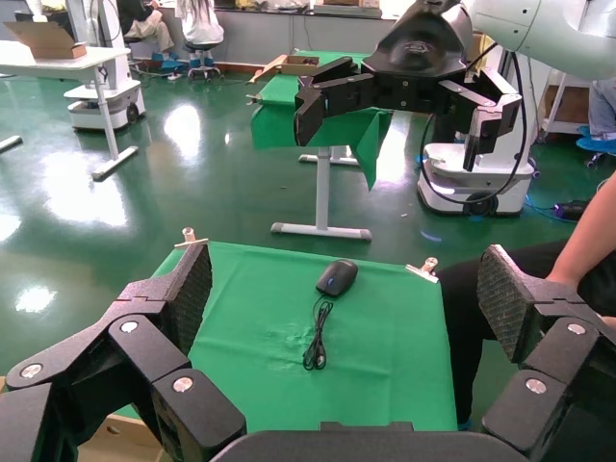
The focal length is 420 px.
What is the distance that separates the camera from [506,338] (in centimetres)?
13.1

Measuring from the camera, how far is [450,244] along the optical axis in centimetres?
229.1

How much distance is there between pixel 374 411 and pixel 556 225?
2403mm

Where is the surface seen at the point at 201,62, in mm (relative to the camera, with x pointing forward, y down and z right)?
(5441, -2177, -1365)

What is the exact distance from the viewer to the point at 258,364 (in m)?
0.679

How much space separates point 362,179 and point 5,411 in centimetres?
291.8

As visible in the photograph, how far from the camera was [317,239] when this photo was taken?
2288mm

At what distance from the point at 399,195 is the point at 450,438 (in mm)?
2763

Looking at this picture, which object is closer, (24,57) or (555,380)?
(555,380)

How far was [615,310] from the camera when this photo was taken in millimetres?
674

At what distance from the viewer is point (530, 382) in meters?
0.082

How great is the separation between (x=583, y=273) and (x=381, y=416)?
439mm

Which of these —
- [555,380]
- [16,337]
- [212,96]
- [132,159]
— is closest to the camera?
[555,380]

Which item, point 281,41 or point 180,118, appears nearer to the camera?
point 180,118

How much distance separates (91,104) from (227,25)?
2207 millimetres

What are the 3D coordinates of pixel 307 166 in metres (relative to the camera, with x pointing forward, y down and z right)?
(3.188, -0.485, -0.001)

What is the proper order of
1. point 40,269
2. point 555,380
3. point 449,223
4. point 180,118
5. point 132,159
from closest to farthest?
point 555,380 < point 40,269 < point 449,223 < point 132,159 < point 180,118

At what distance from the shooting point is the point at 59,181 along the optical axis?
9.483 ft

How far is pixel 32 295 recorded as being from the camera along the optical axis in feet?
6.380

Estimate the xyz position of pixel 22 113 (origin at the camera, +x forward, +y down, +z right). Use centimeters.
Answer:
(402.5, -111.8, -270.2)

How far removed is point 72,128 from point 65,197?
1.337 m

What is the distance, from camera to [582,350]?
93 millimetres

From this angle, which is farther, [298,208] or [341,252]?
[298,208]
